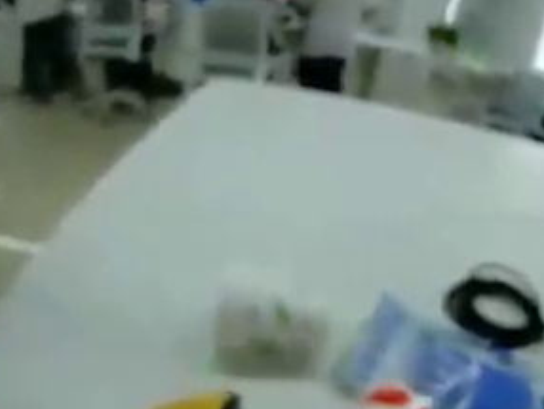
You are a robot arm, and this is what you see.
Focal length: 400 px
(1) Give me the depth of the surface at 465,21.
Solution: 501 centimetres
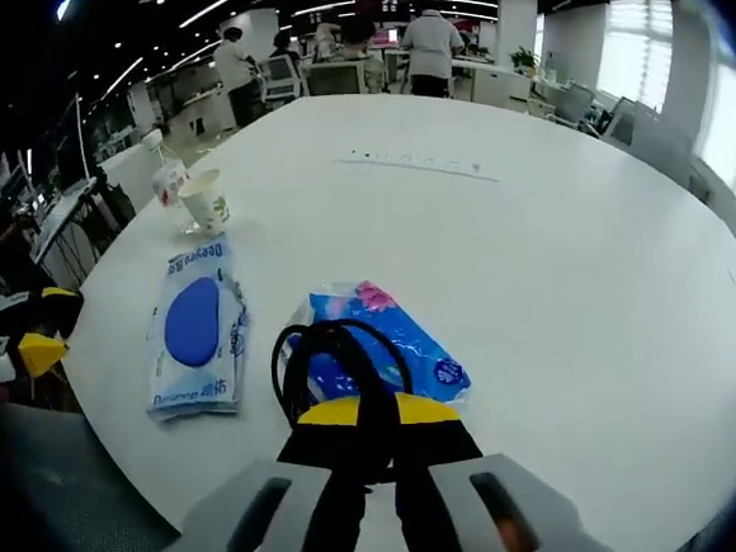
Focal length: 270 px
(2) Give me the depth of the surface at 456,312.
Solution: 24 centimetres
